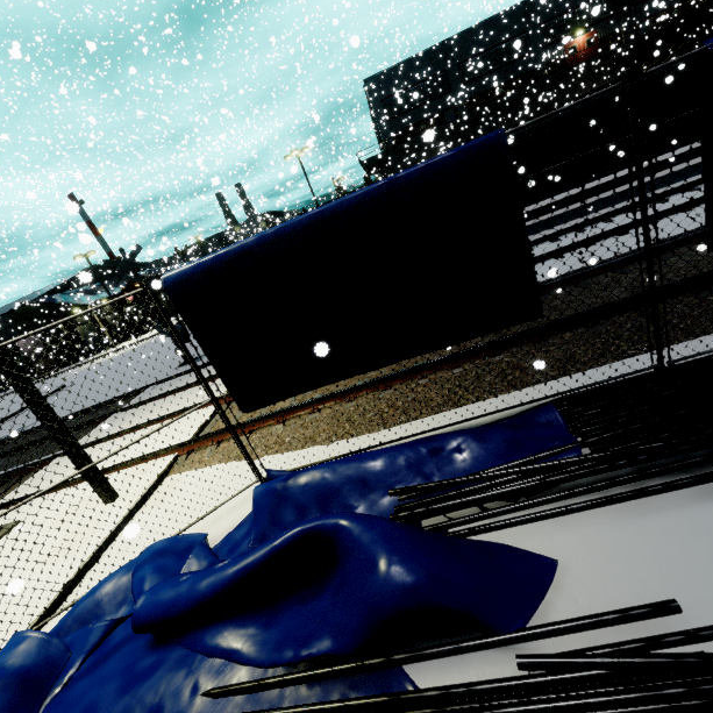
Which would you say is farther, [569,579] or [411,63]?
[411,63]

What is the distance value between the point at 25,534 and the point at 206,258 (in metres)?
6.60

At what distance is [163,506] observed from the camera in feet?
19.9

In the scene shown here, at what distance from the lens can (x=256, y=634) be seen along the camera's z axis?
10.3 feet

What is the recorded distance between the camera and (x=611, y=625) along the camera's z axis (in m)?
2.33

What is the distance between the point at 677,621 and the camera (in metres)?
2.30

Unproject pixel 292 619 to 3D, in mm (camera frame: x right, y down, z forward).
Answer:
(-549, 2261, 3177)

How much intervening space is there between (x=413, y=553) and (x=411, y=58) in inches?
1851

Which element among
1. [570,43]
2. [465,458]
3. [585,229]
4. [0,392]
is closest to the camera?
[465,458]

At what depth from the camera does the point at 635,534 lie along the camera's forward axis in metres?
2.88

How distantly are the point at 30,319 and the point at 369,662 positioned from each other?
54.2 metres

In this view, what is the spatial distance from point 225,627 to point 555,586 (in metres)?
2.77

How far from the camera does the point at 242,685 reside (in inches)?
111

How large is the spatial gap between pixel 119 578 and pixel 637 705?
16.7 ft

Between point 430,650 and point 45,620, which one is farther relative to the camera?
point 45,620

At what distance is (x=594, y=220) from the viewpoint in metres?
11.3

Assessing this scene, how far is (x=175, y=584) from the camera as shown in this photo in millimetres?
3586

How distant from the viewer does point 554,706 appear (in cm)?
203

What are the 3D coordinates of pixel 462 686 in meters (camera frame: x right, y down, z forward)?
(0.66, 2.07, 2.30)

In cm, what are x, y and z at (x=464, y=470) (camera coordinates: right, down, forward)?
(120, 127, 410)

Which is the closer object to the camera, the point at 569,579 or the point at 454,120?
the point at 569,579

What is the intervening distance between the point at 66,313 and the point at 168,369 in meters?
37.5

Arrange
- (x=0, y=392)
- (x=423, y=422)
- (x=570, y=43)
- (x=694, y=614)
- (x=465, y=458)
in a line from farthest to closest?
1. (x=0, y=392)
2. (x=570, y=43)
3. (x=423, y=422)
4. (x=465, y=458)
5. (x=694, y=614)
